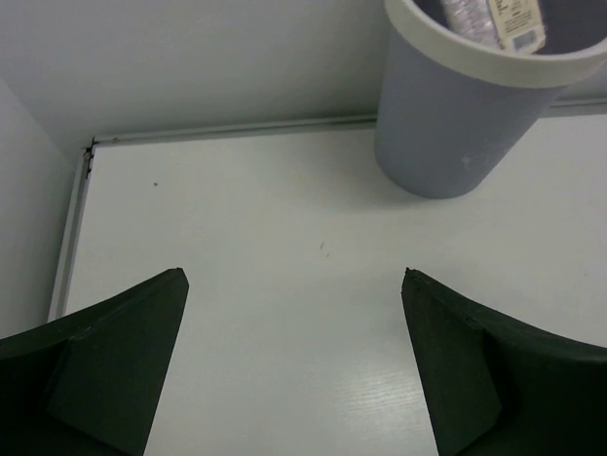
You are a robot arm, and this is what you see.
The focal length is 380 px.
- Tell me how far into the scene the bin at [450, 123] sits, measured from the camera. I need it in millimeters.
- 445 mm
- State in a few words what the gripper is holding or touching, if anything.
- nothing
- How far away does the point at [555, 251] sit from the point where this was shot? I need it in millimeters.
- 554 mm
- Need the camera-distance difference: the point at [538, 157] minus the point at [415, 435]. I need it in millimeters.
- 204 mm
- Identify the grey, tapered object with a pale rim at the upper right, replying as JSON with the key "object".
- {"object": "bin"}
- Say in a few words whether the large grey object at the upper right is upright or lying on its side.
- upright
